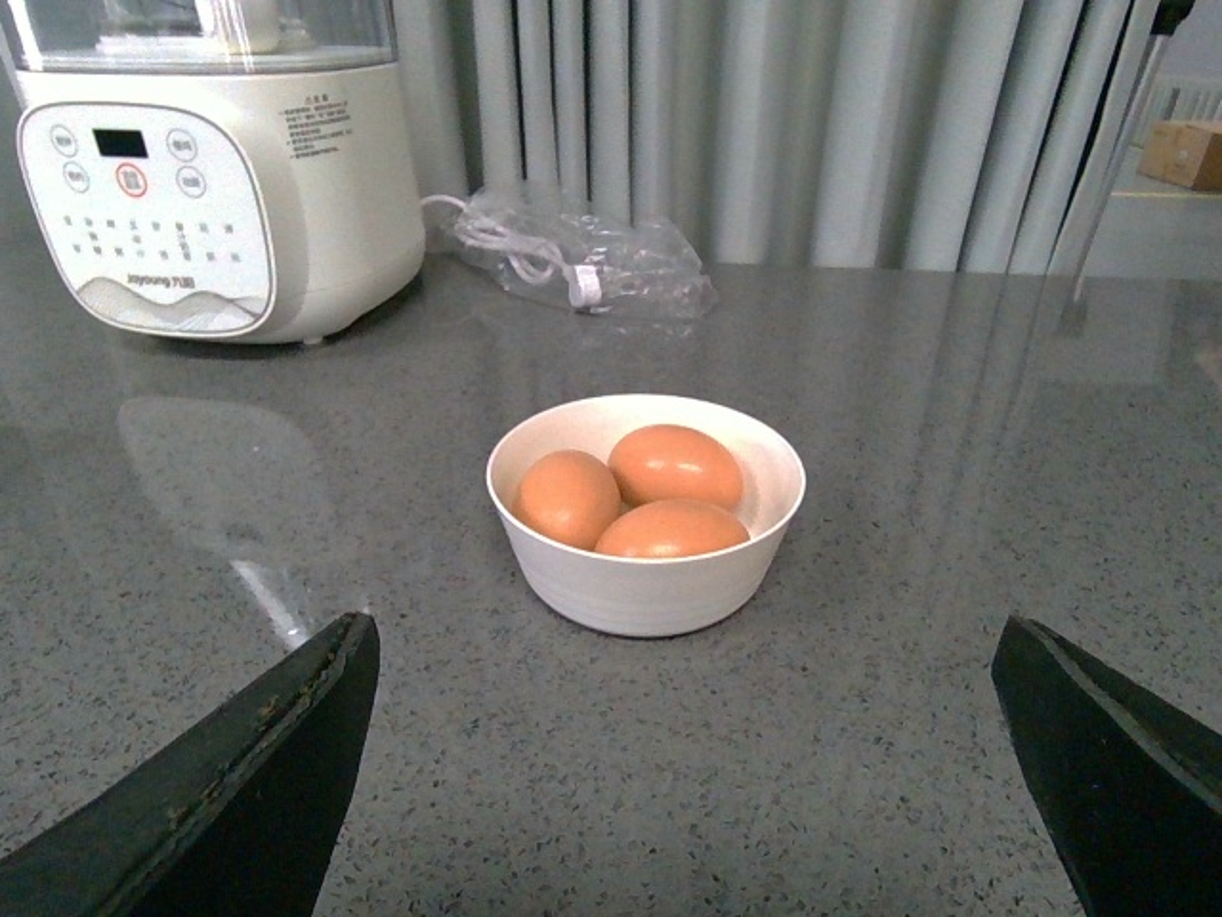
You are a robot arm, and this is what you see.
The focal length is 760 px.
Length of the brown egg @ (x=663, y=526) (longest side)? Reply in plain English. I'd say 4.8 cm.
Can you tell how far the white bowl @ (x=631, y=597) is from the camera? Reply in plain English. Roughly 25.1 cm.
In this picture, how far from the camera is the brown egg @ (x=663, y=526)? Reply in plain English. Approximately 25.8 cm.
